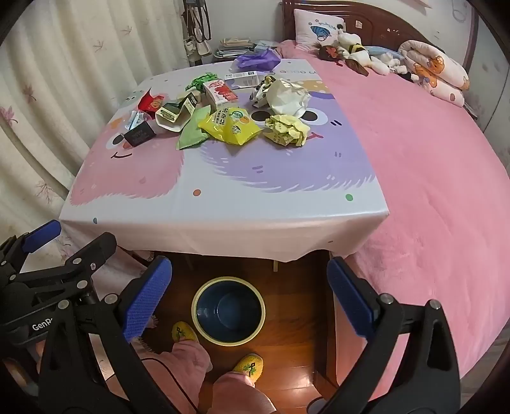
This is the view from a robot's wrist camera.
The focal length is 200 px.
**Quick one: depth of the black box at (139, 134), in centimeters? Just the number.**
34.9

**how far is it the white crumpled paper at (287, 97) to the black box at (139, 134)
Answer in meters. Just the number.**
0.308

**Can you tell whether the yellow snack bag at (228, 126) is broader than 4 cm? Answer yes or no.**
Yes.

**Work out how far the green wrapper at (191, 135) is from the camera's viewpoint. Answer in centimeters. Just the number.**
33.5

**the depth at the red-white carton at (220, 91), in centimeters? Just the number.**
37.8

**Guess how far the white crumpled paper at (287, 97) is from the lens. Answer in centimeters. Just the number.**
32.5

